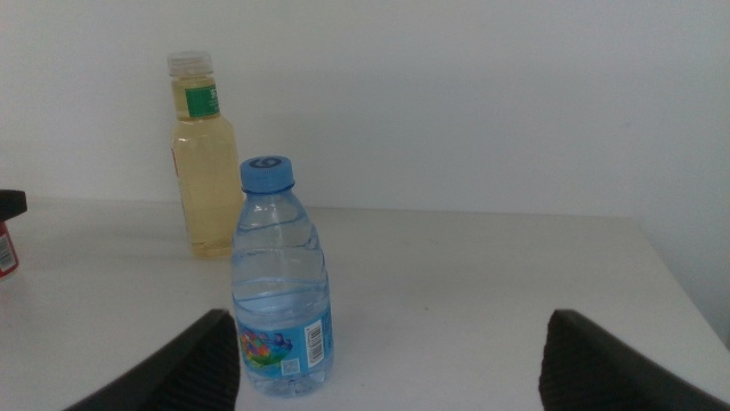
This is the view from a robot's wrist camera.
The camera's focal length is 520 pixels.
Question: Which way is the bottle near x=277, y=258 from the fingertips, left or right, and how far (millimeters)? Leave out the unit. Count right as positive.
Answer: -61

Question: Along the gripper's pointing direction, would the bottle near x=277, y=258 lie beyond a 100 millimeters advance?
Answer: yes

